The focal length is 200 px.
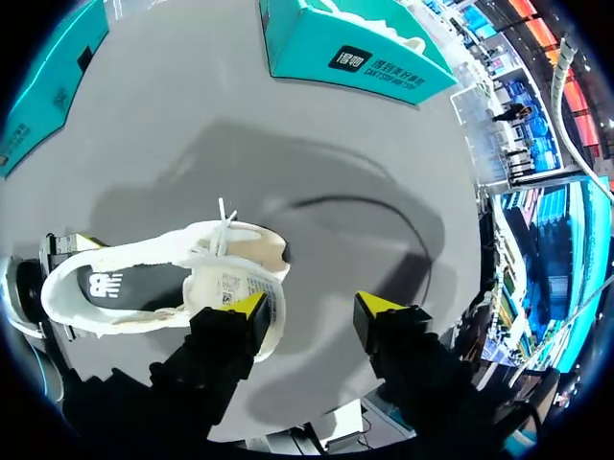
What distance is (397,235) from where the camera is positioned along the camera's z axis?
1.096 ft

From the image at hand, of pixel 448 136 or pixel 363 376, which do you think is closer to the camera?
pixel 363 376

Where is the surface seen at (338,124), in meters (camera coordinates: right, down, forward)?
(0.043, -0.156, 0.300)

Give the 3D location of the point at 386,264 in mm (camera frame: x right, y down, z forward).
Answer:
(125, 74, 319)

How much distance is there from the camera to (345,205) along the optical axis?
0.965 feet

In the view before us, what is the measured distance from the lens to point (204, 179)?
22.0 cm

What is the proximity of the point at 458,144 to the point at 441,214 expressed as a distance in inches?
11.52

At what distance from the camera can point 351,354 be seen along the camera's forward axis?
11.15 inches

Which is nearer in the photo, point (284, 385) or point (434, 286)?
point (284, 385)

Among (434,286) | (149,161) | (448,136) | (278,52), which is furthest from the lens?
(448,136)

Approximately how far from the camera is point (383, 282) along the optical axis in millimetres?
315

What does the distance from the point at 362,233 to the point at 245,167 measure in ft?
0.631

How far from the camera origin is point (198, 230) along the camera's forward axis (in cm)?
19.8

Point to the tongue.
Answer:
(235, 282)

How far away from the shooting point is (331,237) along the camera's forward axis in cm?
28.1

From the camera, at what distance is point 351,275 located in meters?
0.291

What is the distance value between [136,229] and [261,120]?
21.9cm

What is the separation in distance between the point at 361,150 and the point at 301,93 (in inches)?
5.34
